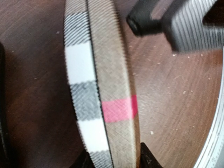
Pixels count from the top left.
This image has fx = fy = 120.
(1) For pointing straight at the case near (x=105, y=87), is the needed shift up or down in the camera frame? Use a full sentence.
Solution: In image space, the end effector points at the case near (x=105, y=87) after moving up.
(2) Please report the left/right offset of the case near (x=105, y=87) from the gripper. Use a full sentence.
Solution: The lateral move that lines the hand up with the case near (x=105, y=87) is 5 mm to the left.
(3) Find the depth of the case near (x=105, y=87). Tell me briefly.
Solution: The case near (x=105, y=87) is at a depth of 46 mm.
